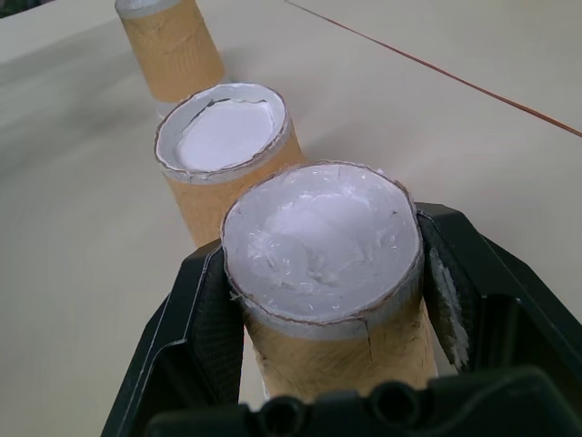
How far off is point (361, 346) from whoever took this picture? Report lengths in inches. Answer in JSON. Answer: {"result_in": 2.9}
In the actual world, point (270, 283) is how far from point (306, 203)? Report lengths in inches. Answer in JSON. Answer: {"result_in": 1.0}
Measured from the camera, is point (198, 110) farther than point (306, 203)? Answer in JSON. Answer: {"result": true}
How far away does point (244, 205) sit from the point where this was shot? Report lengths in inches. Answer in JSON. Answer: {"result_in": 3.6}
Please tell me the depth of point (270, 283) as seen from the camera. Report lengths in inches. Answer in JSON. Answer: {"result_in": 3.0}
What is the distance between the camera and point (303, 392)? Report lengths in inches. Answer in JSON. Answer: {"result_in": 3.3}
